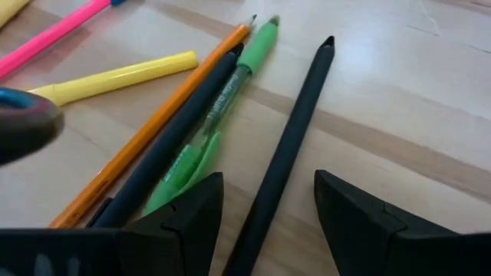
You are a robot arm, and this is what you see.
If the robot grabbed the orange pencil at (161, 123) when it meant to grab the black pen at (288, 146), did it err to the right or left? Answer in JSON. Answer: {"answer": "left"}
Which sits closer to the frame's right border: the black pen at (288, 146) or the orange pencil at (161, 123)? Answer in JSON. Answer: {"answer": "the black pen"}
